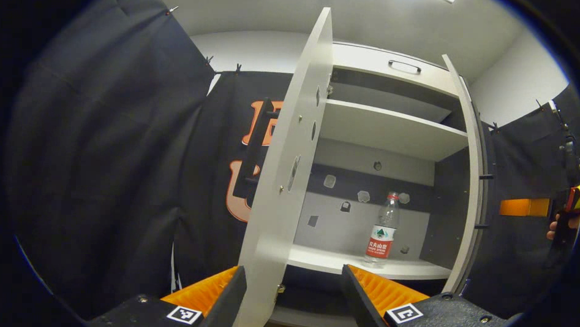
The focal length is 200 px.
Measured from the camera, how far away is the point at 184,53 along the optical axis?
71.0cm

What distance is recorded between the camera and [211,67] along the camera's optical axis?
1.03m

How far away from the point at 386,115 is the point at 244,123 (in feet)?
2.38

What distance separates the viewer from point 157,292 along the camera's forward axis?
0.57m

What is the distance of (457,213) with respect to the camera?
0.42 metres

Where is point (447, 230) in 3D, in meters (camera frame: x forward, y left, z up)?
(0.440, -0.505, -0.236)

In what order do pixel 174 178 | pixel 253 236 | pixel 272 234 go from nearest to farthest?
pixel 253 236 → pixel 272 234 → pixel 174 178

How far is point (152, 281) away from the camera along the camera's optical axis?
567mm

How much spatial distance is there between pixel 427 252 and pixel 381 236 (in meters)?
0.32

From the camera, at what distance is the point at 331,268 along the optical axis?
390 millimetres

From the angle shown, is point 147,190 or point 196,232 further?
point 196,232

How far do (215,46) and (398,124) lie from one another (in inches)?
78.43

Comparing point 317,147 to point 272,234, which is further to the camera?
point 317,147

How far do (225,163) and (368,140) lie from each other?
673 millimetres

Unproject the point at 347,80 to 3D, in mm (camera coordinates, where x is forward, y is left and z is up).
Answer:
(571, -186, 313)

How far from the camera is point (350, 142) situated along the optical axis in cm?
72.8

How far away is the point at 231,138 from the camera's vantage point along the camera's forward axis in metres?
0.97

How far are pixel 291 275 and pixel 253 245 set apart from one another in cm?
60.4

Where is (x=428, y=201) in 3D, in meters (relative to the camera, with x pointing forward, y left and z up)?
(0.624, -0.550, -0.163)

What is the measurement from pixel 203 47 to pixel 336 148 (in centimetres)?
197.4

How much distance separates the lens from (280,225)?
9.58 inches

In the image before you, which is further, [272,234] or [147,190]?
[147,190]

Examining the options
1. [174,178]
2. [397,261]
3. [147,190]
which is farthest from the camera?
[174,178]
